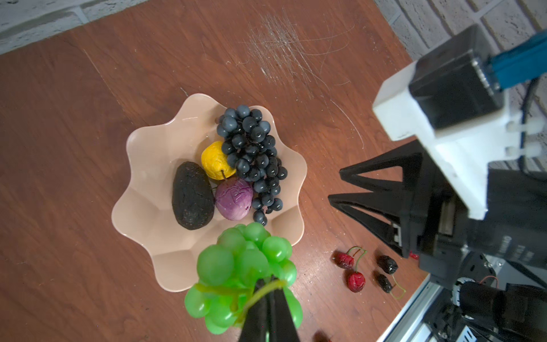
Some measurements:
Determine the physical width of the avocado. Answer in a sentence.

It's about 5.3 cm across.

